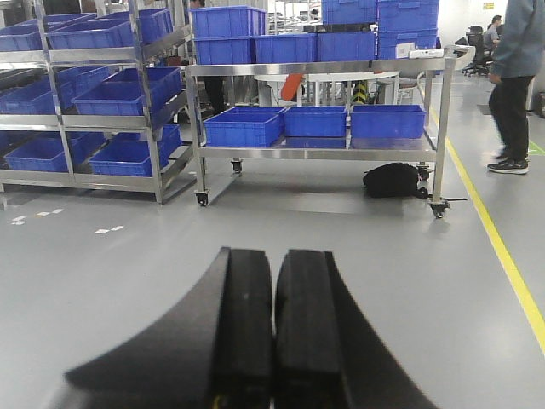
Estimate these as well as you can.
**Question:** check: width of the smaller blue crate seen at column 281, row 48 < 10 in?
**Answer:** Yes.

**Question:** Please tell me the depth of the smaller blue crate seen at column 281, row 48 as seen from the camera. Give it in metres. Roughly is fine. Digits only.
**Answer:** 2.41

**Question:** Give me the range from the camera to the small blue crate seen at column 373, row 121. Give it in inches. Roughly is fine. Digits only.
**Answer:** 103

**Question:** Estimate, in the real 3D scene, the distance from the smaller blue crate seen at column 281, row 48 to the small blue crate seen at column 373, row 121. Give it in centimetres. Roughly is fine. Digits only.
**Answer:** 72

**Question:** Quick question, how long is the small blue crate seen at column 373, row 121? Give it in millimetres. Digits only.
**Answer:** 423

